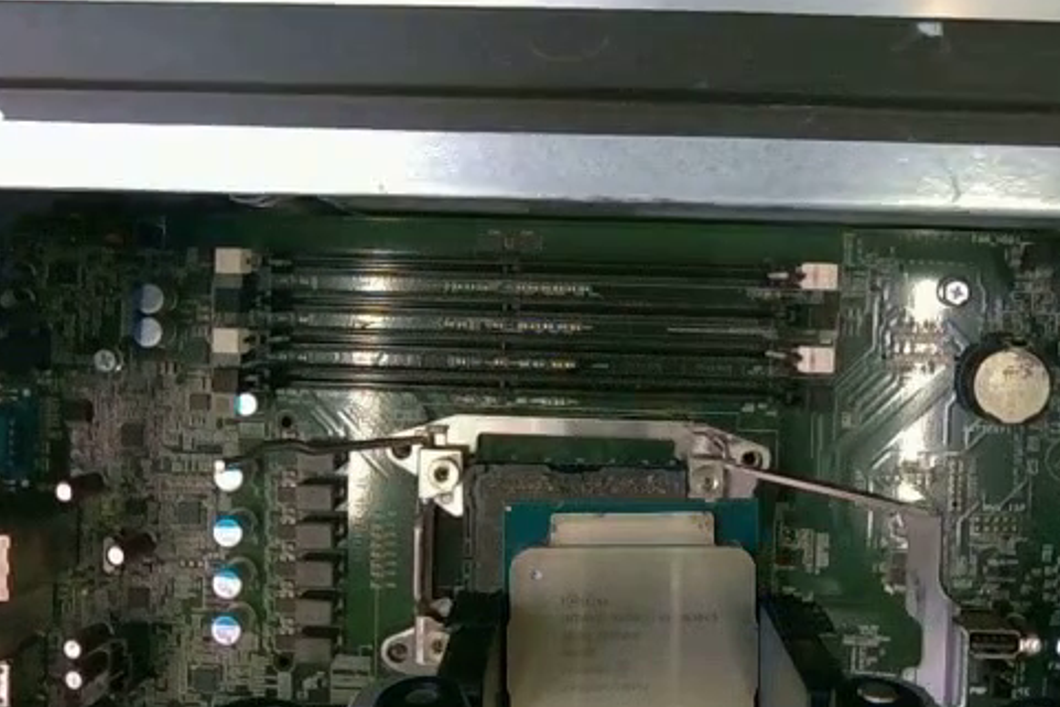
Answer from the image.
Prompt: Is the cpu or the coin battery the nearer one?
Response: The cpu

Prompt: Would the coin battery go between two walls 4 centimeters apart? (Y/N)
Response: Y

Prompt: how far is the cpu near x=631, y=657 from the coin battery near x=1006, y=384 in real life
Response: 13.7 centimeters

